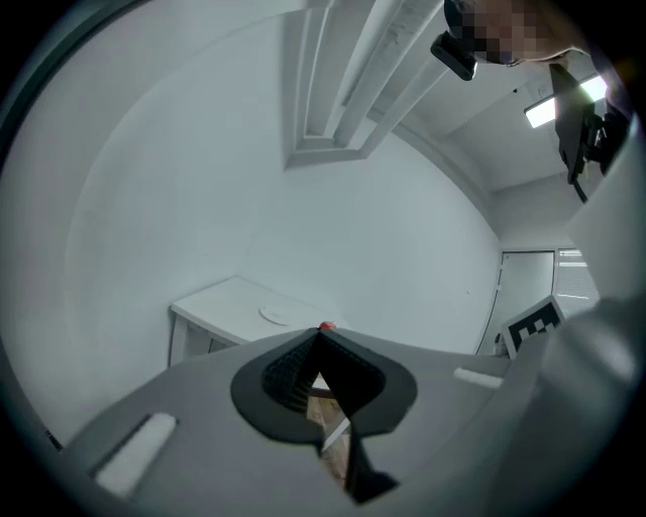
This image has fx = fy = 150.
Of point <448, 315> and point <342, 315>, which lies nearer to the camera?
point <342, 315>
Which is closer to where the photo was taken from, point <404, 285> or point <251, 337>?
point <251, 337>
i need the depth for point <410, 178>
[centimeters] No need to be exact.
118 cm
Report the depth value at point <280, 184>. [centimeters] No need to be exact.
97 cm
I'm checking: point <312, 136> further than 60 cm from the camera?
yes
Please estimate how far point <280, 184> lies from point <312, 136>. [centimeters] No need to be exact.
49 cm
